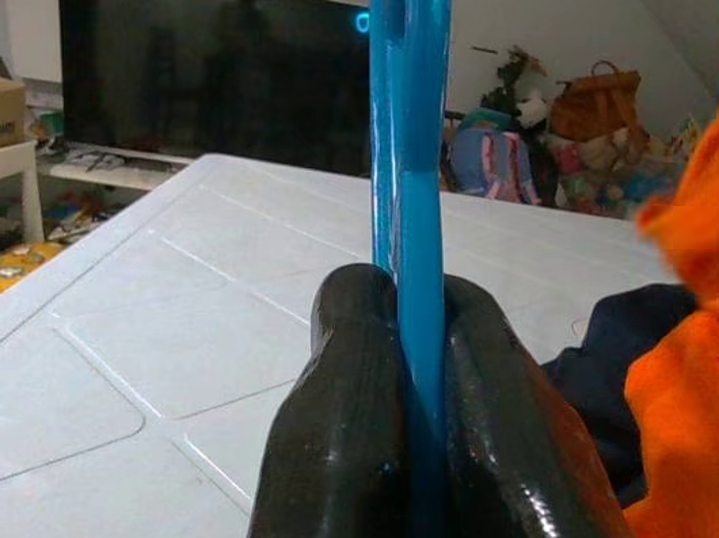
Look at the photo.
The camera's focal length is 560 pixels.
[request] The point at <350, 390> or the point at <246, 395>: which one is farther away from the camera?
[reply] point at <246, 395>
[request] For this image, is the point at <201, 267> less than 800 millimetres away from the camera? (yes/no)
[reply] Yes
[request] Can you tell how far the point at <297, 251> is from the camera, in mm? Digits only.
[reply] 461
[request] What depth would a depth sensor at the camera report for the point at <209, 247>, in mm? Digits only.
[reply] 437
